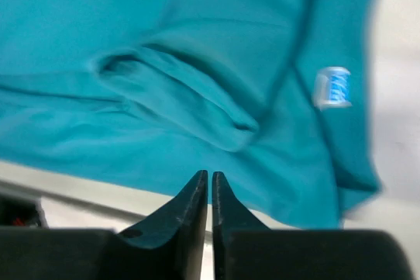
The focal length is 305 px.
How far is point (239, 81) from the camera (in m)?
0.218
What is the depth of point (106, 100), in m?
0.298
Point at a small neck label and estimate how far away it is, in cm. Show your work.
Position in the image: (331, 88)
Endpoints: (331, 66), (332, 108)
Size in pixels = √((332 − 331)² + (108 − 66)²) = 42 px
True size ≈ 2.8 cm
Depth = focal length × true size ÷ size in pixels = 305 × 2.8 ÷ 42 = 20.3 cm
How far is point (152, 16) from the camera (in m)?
0.235
